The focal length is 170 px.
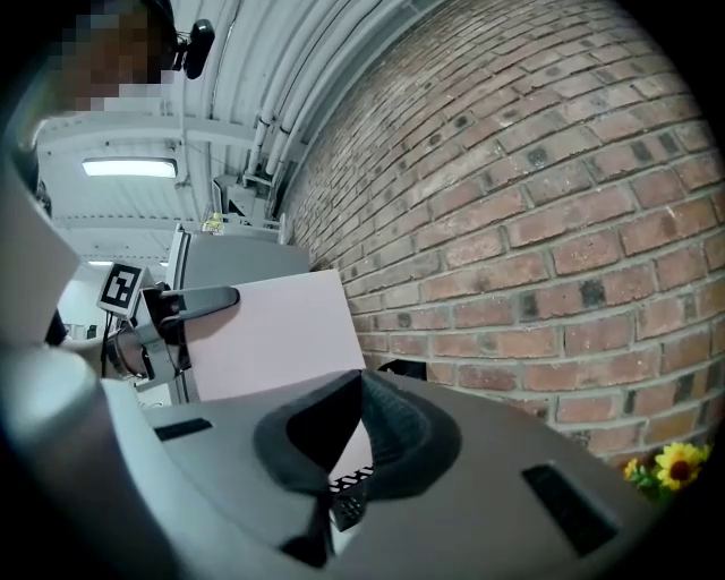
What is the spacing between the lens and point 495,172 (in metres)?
0.231

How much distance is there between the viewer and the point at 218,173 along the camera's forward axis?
55.83 inches

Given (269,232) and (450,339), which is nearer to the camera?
(450,339)

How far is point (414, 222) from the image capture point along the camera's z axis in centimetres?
38.4

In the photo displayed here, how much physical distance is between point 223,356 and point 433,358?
0.366m

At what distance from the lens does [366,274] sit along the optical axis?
52.6 cm

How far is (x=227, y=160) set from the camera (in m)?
1.302

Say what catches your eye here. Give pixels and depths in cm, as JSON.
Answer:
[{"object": "folder", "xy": [267, 329], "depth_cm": 19.9}]

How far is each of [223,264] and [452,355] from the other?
2.455 ft

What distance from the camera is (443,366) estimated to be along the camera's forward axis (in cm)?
31.6

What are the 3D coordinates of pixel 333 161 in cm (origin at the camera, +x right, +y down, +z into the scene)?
(-14.5, -65.9, 75.9)

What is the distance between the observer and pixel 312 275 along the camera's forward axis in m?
0.259

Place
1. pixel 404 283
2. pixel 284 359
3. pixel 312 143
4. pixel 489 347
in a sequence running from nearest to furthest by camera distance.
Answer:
1. pixel 284 359
2. pixel 489 347
3. pixel 404 283
4. pixel 312 143

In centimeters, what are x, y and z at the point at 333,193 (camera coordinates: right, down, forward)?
(-13.1, -44.6, 73.0)

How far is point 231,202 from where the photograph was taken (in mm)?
1514

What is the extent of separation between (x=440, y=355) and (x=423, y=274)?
0.176 meters

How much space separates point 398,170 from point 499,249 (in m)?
0.348

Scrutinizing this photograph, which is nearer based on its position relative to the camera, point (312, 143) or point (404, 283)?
point (404, 283)
